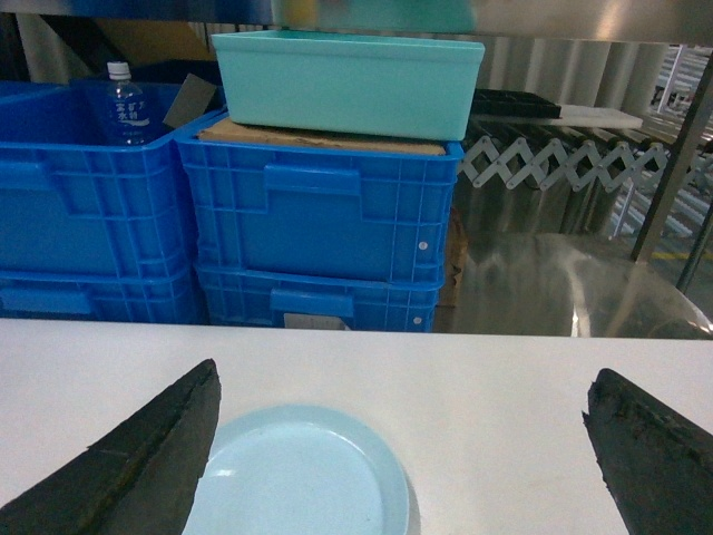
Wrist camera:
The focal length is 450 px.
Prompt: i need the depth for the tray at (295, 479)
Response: Approx. 36.4 cm.

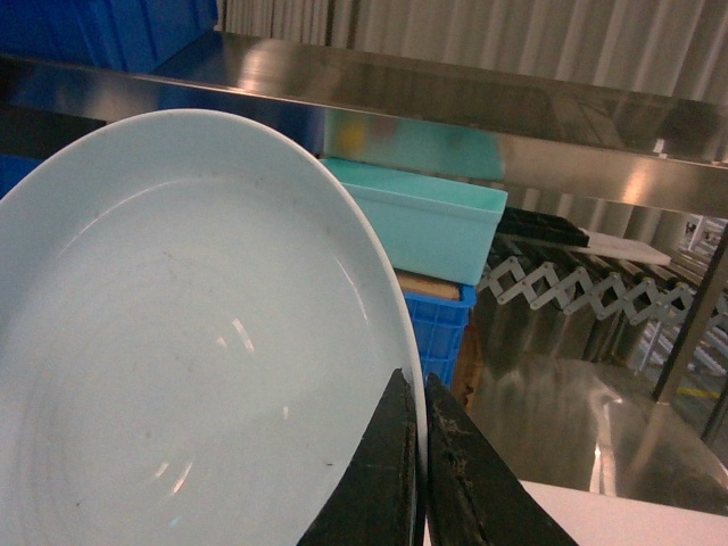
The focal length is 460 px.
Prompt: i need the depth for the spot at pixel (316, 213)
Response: Approx. 11.8 cm.

